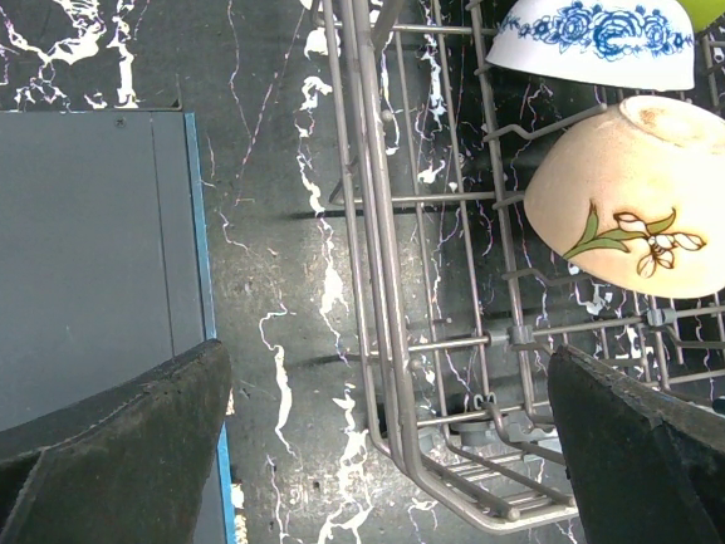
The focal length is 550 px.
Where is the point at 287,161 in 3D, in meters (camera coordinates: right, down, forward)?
(-0.045, -0.067, 0.338)

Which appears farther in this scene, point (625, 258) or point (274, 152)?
point (274, 152)

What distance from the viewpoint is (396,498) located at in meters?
0.33

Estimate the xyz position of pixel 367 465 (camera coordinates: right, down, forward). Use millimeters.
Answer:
(4, 119, 331)

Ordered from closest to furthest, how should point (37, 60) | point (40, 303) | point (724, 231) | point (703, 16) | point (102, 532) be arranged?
point (102, 532) < point (724, 231) < point (40, 303) < point (37, 60) < point (703, 16)

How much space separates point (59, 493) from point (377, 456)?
0.905 feet

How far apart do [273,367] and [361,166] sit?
16.9 cm

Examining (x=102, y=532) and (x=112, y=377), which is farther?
(x=112, y=377)

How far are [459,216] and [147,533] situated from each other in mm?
293

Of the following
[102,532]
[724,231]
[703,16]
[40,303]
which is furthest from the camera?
[703,16]

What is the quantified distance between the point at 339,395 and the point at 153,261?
0.436 feet

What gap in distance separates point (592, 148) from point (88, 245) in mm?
245

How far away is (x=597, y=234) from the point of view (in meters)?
0.25

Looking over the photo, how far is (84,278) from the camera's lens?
0.27m

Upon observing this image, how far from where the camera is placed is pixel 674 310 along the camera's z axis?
38.7cm

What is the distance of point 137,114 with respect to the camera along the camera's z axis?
0.912 feet

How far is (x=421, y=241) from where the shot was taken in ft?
1.16

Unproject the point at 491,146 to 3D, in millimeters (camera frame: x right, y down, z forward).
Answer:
(87, -84, 362)

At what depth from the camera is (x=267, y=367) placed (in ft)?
1.06

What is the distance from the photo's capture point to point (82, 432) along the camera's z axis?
8.6cm

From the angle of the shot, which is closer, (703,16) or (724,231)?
(724,231)

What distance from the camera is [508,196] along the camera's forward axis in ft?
1.18

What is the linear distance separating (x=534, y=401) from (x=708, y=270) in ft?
0.51
